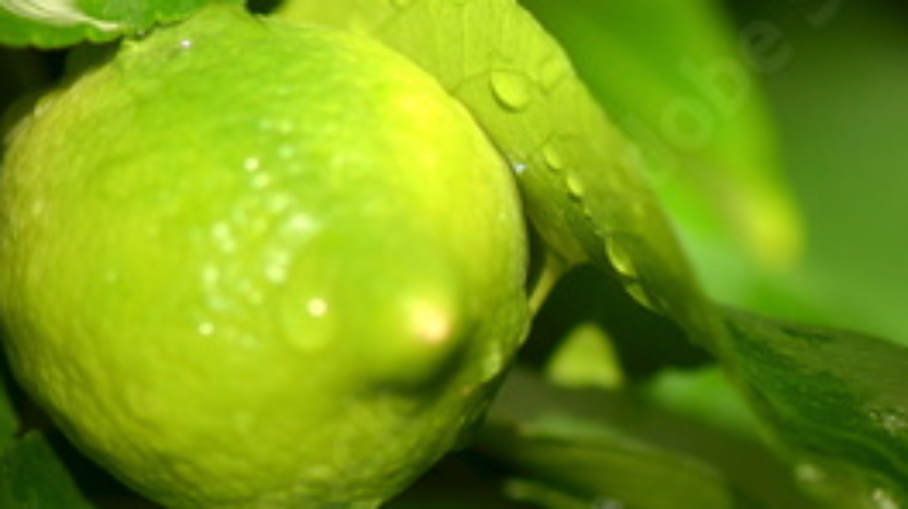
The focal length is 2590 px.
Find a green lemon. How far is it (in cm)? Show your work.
Pixel: (259, 269)
Opposite edges: (12, 132), (486, 400)
Size in pixels = √((486 − 12)² + (400 − 132)²) = 545 px
True size ≈ 5.0 cm
Distance = focal length × true size ÷ size in pixels = 2590 × 5.0 ÷ 545 = 23.8 cm
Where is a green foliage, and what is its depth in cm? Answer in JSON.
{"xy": [620, 218], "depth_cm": 24.2}
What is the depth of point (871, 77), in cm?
35.6
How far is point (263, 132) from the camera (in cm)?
24.0
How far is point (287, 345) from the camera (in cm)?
23.3
